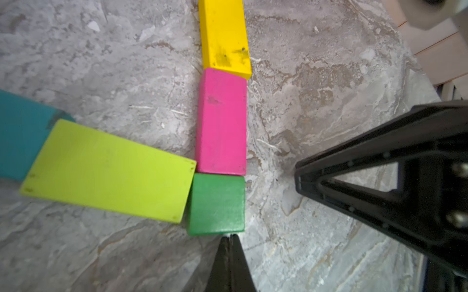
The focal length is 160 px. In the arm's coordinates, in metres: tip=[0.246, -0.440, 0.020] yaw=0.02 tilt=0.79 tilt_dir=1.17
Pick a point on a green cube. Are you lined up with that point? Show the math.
Green cube: pixel (216, 204)
Where the gripper would land, going straight down: (227, 240)
Error right in the image ≈ -0.012 m
Error up in the image ≈ 0.021 m
Image right, in the arm's axes = (cos(yaw), sin(yaw)) = (cos(0.02), sin(0.02)) = (1.000, 0.020)
Image up, in the arm's axes = (-sin(yaw), cos(yaw)) = (-0.020, 1.000)
Move = error right · image right + error up · image up = -0.012 · (1.000, 0.020) + 0.021 · (-0.020, 1.000) = (-0.012, 0.021) m
New position = tip + move = (0.246, -0.440) + (-0.012, 0.021) = (0.234, -0.419) m
Distance to move = √((-0.012)² + 0.021²) = 0.024 m
Lined up (within 0.02 m)? 0.024 ≥ 0.02, so no
